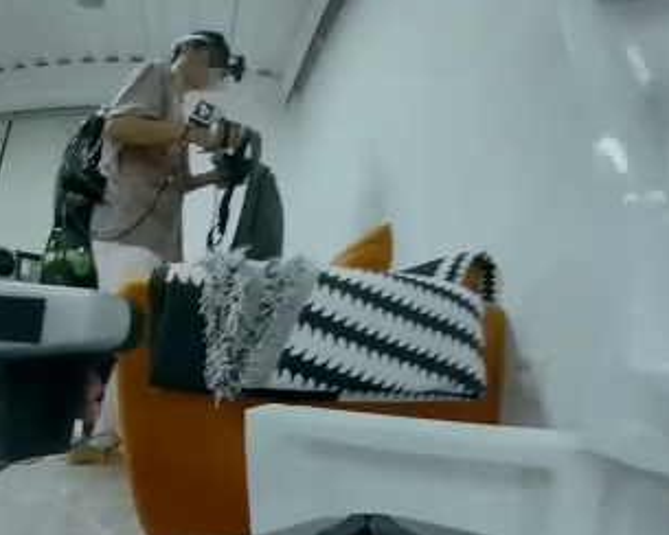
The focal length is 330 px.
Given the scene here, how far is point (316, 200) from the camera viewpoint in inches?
75.76

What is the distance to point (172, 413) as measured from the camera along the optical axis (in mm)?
395

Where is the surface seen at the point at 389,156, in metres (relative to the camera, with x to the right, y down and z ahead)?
(0.190, -0.405, 1.205)

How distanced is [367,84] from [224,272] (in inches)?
55.36

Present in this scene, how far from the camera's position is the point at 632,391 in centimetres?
13.1

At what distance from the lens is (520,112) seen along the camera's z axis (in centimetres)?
64.6

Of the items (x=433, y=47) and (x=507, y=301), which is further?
(x=433, y=47)

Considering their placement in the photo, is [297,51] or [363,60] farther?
[297,51]

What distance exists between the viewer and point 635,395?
0.13 m

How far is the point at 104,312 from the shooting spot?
0.14m

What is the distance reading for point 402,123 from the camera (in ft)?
3.77

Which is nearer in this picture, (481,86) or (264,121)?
(481,86)

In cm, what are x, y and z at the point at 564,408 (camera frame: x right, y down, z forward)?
(39.1, 22.5, 44.4)

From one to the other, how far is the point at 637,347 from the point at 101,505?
110.0 cm

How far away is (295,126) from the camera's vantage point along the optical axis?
2794mm

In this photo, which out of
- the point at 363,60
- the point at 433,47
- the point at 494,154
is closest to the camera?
the point at 494,154

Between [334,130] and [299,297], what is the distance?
1588 millimetres

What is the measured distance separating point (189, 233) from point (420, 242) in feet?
7.93

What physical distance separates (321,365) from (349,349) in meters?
0.05

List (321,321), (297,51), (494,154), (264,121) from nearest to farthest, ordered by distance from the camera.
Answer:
(321,321) → (494,154) → (297,51) → (264,121)

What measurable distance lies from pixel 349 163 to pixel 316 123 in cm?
81.8

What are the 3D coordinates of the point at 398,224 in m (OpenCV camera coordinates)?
(0.203, -0.143, 1.083)

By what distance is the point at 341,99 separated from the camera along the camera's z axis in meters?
1.82
